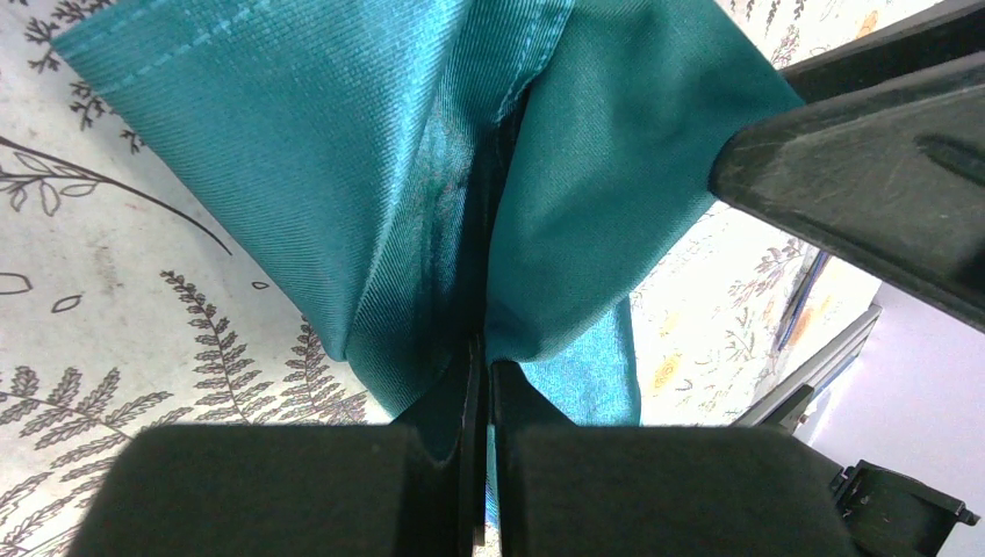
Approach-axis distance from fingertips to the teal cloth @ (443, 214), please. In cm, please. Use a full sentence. In the pointing direction, the distance still to close between the jaws and the teal cloth @ (443, 214) is 0.7 cm.
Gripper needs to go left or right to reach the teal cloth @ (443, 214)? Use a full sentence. The side of the gripper that the teal cloth @ (443, 214) is on is the left.
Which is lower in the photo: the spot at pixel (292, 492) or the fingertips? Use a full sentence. The spot at pixel (292, 492) is lower in the photo.
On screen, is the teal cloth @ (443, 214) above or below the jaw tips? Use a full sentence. In the 2D image, the teal cloth @ (443, 214) is above the jaw tips.
